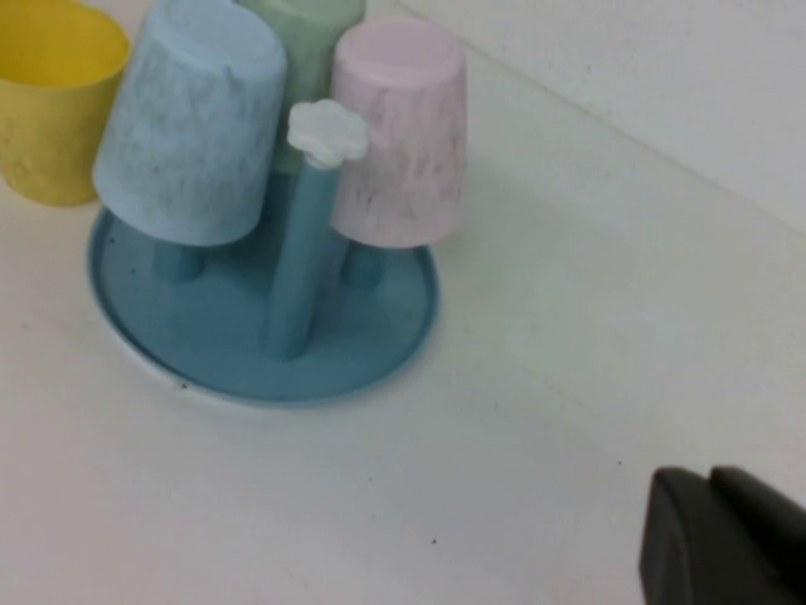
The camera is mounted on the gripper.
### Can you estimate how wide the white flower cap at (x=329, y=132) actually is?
around 3.1 centimeters

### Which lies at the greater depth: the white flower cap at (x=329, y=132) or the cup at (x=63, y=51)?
the cup

